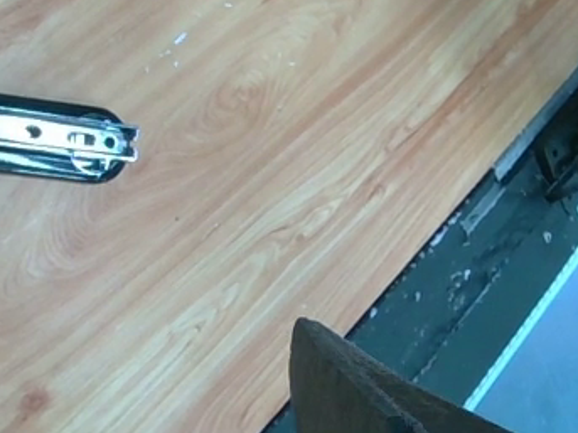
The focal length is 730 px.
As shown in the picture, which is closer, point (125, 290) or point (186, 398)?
point (125, 290)

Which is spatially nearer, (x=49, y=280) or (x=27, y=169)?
(x=27, y=169)

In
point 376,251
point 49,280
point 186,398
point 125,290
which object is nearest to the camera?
point 49,280

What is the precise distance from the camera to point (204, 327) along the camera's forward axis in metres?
0.40

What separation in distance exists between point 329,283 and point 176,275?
0.12 m

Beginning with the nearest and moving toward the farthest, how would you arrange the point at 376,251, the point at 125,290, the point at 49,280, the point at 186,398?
the point at 49,280 < the point at 125,290 < the point at 186,398 < the point at 376,251

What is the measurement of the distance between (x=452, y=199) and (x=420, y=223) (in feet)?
0.12

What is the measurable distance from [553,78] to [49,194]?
1.443 ft

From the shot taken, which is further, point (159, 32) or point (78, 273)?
point (159, 32)

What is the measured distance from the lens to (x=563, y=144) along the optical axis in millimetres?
623

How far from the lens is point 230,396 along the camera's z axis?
0.41 m

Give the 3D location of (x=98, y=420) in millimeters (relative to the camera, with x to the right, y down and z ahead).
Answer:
(-95, 102, 351)

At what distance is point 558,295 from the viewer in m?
0.64

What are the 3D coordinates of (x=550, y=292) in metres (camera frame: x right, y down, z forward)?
(0.200, 0.061, 0.625)

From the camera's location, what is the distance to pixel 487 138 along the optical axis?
1.868ft

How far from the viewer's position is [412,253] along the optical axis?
1.686 feet

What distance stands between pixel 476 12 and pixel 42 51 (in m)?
0.34

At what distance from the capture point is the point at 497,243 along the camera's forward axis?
22.66 inches

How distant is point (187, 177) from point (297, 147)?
0.08m

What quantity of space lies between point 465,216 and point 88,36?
0.31 metres

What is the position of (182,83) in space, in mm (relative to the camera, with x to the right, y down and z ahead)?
(-56, -70, 382)

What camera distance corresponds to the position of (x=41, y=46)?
12.81 inches

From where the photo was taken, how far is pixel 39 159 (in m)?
0.31
